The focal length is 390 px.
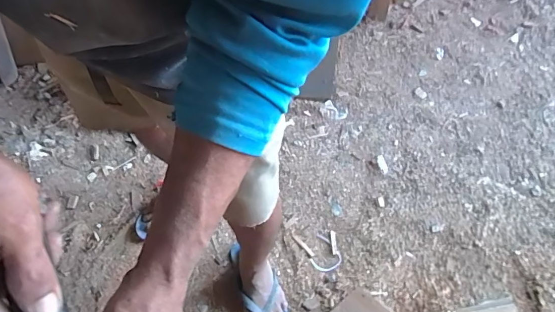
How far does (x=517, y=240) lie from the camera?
3.568 ft

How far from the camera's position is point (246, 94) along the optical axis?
0.935 ft

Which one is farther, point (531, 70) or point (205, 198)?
point (531, 70)

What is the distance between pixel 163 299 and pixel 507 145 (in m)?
1.267

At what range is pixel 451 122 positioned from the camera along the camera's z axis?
1298mm

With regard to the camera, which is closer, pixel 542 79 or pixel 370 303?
pixel 370 303

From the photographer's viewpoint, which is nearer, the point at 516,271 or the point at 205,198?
the point at 205,198

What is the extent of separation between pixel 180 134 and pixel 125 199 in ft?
2.936

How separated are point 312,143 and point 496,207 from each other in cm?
55.3

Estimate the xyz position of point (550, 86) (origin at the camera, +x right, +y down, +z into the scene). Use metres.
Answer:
(0.921, -0.230, 1.391)

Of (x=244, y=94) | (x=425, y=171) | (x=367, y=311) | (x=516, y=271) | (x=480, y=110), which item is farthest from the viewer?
(x=480, y=110)

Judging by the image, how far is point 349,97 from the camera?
4.329 ft

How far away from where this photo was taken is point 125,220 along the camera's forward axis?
1.076 m

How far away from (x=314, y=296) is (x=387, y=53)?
0.883 m

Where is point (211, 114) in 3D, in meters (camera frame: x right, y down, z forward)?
(-0.050, -0.031, 0.289)

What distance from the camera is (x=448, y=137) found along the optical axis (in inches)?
49.99

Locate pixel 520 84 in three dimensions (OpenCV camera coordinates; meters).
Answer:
(0.810, -0.236, 1.371)

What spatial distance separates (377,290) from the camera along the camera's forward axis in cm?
99.7

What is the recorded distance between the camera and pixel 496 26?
1.491 meters

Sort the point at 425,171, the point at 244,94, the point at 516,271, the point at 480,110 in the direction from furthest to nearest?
1. the point at 480,110
2. the point at 425,171
3. the point at 516,271
4. the point at 244,94

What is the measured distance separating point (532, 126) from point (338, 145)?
2.041 ft

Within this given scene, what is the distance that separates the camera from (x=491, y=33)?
58.44 inches

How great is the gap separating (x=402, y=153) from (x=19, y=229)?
1132 millimetres
